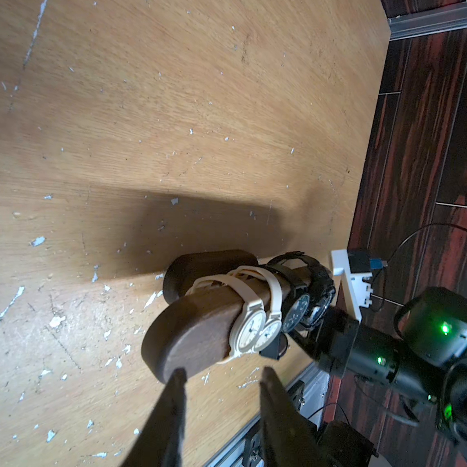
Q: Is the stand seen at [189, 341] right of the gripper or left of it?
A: Left.
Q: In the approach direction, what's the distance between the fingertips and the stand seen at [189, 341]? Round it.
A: 0.05 metres.
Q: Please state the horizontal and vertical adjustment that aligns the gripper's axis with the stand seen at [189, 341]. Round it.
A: Left 0.02 metres; down 0.04 metres.
